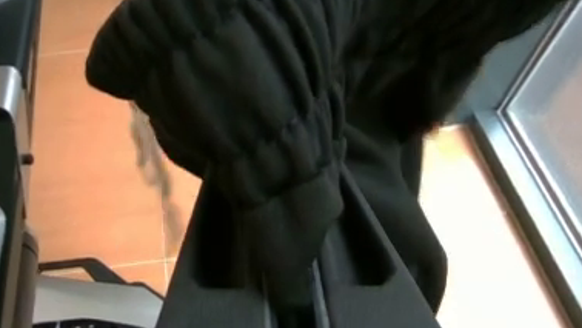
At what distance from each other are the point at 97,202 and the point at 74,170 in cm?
13.2

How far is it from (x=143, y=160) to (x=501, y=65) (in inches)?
42.85

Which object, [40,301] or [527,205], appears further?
[527,205]

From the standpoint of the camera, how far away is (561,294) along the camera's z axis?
1.33 metres

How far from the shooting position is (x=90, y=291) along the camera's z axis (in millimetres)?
941

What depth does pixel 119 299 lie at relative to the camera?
0.95 metres

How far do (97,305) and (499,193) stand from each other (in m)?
1.12

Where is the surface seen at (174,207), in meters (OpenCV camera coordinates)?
(-0.319, 0.117, 1.338)

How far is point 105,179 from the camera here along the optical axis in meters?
1.35

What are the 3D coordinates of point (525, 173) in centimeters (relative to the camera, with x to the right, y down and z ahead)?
(67.0, 2.5, 151.7)

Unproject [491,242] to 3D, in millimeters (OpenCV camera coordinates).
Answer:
(528, 207, 1393)

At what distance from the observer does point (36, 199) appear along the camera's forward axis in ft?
4.24

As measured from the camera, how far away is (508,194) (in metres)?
1.49

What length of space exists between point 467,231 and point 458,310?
0.737 ft

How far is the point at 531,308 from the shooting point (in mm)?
1303

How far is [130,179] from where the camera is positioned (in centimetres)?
136.0

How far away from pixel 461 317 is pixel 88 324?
0.88 m

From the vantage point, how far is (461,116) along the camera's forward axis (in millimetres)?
1616

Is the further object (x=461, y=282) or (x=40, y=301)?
(x=461, y=282)

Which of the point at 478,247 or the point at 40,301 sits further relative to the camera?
the point at 478,247
